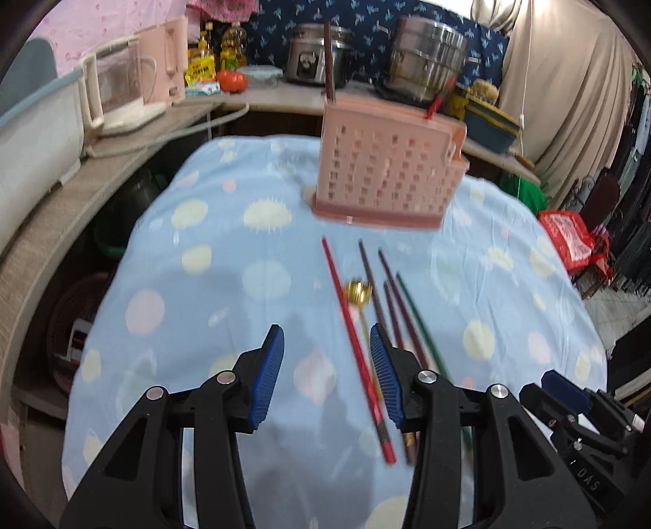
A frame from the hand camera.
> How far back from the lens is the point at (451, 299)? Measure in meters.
Roughly 0.255 meters.
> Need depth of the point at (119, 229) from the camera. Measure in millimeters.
Roughly 437 millimeters.
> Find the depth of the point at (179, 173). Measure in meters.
Roughly 0.353 meters.
